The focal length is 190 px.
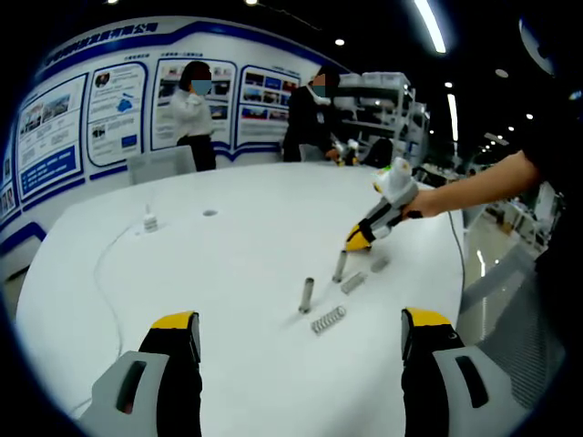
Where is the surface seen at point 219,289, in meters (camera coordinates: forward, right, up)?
(0.265, -0.117, -0.102)

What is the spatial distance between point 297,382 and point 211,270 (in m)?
0.225

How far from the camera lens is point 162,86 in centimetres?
120.6

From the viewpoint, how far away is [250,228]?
1.446 feet

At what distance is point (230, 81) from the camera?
66.97 inches

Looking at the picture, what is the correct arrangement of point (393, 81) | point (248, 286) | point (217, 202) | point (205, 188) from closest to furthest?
point (248, 286)
point (217, 202)
point (205, 188)
point (393, 81)

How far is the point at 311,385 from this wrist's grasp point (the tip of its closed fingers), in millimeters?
121

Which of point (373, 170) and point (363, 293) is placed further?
point (373, 170)

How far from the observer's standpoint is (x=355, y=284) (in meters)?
0.303

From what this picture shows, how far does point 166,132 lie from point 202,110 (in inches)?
29.22

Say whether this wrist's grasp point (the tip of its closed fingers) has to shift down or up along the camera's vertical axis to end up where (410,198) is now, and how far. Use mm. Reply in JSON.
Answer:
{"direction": "up", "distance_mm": 103}

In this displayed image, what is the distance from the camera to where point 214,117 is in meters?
1.809

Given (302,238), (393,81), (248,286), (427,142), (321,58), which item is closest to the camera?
(248,286)

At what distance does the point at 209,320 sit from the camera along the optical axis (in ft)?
0.697

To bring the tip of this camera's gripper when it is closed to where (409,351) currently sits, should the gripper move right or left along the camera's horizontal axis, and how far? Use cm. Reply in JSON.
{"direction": "right", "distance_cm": 4.8}

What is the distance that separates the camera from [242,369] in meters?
0.162

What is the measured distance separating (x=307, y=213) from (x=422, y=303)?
382 mm

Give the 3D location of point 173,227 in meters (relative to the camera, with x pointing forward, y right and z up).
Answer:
(0.409, -0.306, -0.010)

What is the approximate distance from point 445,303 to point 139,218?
0.768 m

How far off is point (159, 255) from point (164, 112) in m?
1.916

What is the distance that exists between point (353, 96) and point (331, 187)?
8.828 feet

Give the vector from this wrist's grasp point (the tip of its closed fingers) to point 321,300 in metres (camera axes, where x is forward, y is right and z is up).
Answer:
(0.154, 0.032, -0.057)

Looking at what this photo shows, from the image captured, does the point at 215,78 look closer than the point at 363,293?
No

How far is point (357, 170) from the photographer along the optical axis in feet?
4.474

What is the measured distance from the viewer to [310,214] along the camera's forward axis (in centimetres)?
54.7

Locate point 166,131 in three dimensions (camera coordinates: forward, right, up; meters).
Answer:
(1.477, -1.336, 0.935)
